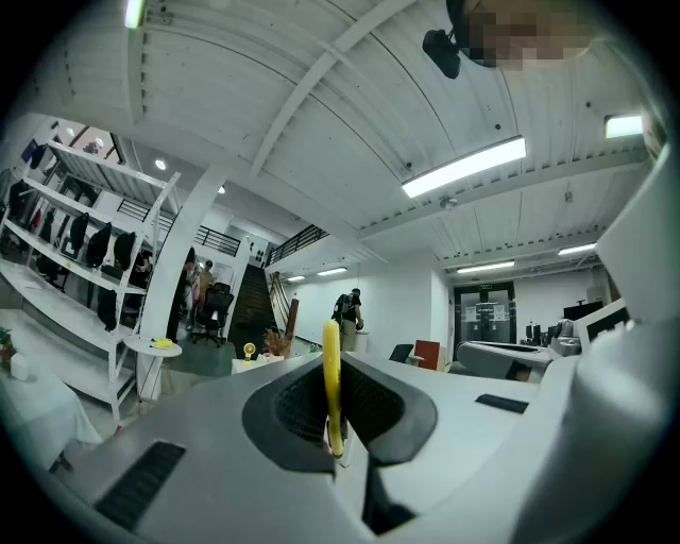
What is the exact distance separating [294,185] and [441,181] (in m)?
1.83

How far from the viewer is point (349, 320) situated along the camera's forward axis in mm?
3189

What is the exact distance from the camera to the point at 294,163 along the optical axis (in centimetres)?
171.3

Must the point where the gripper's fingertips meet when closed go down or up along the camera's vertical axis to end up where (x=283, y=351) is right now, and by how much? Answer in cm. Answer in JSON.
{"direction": "down", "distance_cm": 52.0}

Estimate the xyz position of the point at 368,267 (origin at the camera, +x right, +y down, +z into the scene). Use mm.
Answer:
(835, -140, 4132)

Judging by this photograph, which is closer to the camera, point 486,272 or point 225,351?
point 225,351

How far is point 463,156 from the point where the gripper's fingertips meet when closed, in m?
1.62

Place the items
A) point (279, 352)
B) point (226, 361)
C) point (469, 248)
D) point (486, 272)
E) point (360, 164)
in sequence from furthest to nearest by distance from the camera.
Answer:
point (486, 272)
point (469, 248)
point (226, 361)
point (360, 164)
point (279, 352)

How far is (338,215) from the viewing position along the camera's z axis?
2.62 meters

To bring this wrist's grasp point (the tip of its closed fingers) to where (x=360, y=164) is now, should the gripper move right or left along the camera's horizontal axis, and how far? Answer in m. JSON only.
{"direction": "right", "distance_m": 0.273}

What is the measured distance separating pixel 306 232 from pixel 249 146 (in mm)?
3426

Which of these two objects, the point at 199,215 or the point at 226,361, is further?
the point at 226,361

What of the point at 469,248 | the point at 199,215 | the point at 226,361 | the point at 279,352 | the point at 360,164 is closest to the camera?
the point at 279,352

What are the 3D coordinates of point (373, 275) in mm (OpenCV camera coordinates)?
(927, 78, 3927)

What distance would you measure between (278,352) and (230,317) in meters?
2.62

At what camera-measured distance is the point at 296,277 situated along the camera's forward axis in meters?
5.64

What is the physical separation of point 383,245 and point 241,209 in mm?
5745

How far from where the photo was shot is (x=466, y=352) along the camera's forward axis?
4.86 inches

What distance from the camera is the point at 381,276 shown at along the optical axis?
147.01 inches

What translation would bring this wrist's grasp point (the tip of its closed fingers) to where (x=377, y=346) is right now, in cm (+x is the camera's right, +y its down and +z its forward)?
(88.1, 153.8, 308.8)

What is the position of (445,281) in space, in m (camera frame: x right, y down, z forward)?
(2.880, 0.222, 3.747)

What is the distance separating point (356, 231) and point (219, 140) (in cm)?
252.5

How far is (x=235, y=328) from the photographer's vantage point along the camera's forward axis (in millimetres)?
1160

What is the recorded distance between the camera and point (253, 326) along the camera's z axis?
4.350ft

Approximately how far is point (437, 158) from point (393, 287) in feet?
8.56

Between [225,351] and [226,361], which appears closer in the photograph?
[226,361]

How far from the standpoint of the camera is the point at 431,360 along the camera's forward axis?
2.30 metres
